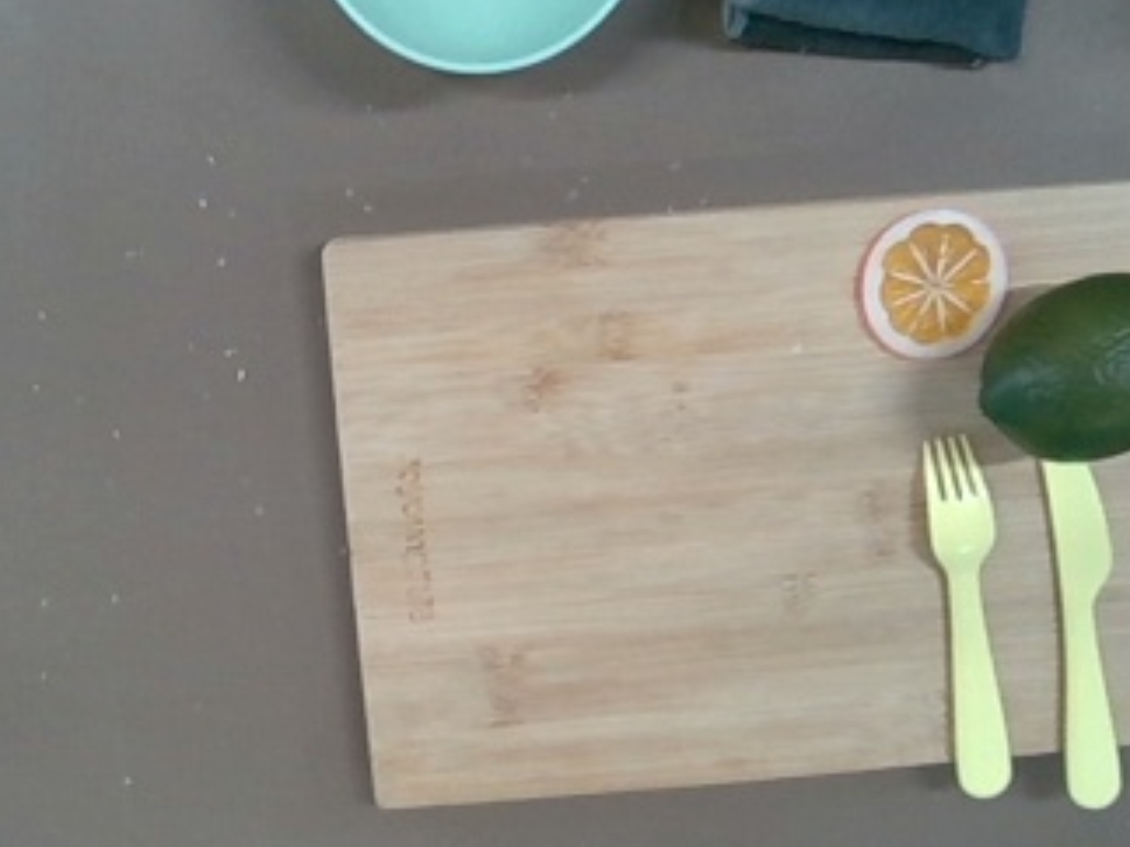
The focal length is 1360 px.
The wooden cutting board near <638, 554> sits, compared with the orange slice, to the left in the photo.
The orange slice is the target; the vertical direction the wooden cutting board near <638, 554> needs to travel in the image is up.
